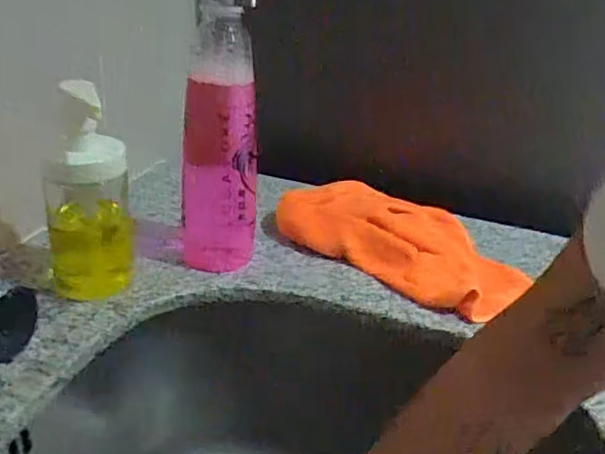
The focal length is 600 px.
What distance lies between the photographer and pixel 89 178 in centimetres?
42.1

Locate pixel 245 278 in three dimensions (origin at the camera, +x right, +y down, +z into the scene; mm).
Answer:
(-48, 43, 500)

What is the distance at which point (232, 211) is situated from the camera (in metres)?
0.49

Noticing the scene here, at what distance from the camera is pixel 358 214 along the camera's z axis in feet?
1.85

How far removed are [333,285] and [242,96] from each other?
0.17m

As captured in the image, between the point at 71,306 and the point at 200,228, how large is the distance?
0.12m

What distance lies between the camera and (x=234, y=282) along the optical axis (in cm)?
49.2

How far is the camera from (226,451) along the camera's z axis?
55.0cm

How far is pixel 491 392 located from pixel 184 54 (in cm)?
33.1

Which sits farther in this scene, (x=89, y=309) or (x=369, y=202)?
(x=369, y=202)

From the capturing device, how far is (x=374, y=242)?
52.6 cm

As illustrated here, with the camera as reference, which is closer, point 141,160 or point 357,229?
point 357,229

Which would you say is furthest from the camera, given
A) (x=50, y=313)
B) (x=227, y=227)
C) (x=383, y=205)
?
(x=383, y=205)

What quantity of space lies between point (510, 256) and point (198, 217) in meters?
0.30

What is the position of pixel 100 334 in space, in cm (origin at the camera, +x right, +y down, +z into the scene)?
(-14.2, 7.6, 42.1)

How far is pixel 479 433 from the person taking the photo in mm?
348

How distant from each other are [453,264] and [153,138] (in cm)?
40.5

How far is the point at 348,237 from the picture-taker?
530mm

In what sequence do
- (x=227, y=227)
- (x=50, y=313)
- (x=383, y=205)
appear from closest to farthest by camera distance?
(x=50, y=313) → (x=227, y=227) → (x=383, y=205)

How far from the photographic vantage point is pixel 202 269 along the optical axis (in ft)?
1.69

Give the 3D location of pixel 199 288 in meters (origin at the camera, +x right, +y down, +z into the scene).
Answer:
(-0.084, 0.050, 0.484)

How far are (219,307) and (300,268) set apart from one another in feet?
0.26

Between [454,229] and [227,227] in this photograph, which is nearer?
[227,227]
